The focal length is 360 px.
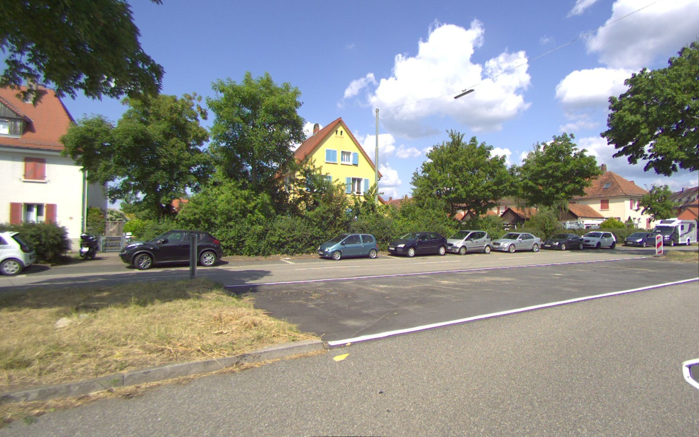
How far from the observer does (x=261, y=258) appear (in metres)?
18.2

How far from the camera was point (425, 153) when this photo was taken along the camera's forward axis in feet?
94.0

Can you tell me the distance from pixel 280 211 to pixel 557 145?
86.5 feet

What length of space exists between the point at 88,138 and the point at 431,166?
69.4 feet

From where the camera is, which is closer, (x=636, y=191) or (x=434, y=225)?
(x=434, y=225)

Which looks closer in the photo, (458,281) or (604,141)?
(458,281)

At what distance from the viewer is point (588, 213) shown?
54099 mm

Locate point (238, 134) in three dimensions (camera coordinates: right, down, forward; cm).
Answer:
(-579, -422, 1823)

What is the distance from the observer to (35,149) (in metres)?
22.7

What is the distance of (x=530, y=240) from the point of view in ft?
90.5

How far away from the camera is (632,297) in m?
7.22

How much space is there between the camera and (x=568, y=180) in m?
33.0

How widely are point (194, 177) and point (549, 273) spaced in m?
16.6

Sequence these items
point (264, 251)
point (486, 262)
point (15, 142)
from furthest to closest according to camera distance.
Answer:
point (15, 142), point (264, 251), point (486, 262)

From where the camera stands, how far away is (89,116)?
17.0 m

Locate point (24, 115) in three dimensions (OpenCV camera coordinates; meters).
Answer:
(-21.55, -6.69, 23.59)

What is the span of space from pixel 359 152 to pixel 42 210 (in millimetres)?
23770

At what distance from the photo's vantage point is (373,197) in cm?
2635

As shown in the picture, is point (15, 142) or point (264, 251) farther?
point (15, 142)

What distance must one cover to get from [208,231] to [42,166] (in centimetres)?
1382

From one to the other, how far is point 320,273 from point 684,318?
8.59 metres

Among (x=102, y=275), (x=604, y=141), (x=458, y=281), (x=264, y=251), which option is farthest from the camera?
(x=604, y=141)

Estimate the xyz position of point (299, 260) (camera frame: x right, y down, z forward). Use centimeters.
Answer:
(-265, 187, 1797)
